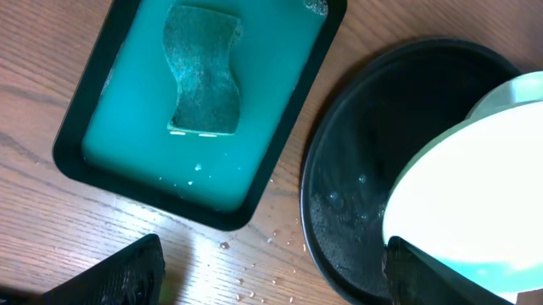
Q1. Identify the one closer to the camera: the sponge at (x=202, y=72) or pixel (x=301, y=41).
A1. The sponge at (x=202, y=72)

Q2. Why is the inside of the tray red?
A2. The inside of the tray is teal green, not red.

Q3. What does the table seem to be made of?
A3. Wood

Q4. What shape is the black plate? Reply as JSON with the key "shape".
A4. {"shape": "round"}

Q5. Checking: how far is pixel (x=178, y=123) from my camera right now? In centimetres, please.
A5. Approximately 25.7 cm

